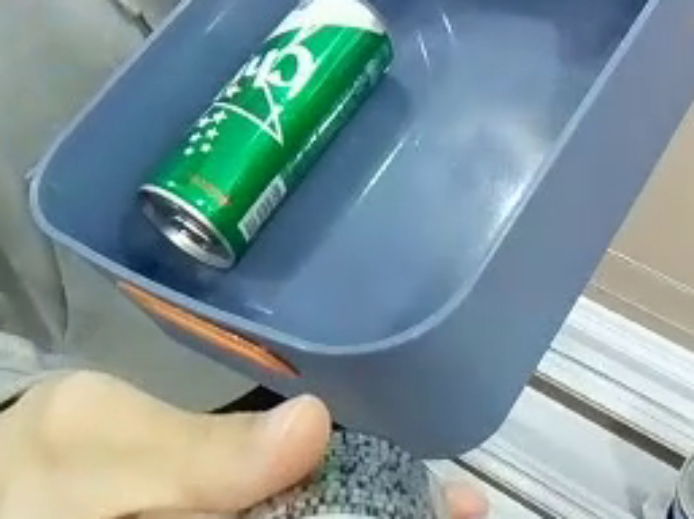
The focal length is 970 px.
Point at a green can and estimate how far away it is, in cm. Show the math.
Pixel: (290, 98)
Edges: (173, 244), (368, 6)
Apparent size = √((368 − 173)² + (244 − 6)²) = 308 px
Actual size ≈ 13.8 cm
Depth = focal length × actual size / apparent size = 970 × 13.8 / 308 = 43.5 cm
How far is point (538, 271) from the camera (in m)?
0.325
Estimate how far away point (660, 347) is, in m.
0.630
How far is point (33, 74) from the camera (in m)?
0.467
